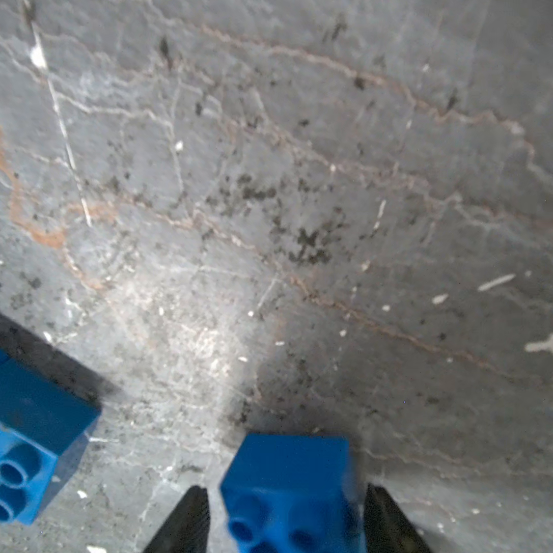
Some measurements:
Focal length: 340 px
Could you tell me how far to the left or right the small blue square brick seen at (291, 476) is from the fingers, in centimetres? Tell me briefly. 0.1 cm to the left, more or less.
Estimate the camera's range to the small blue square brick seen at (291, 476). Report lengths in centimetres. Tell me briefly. Somewhere near 8.7 cm.
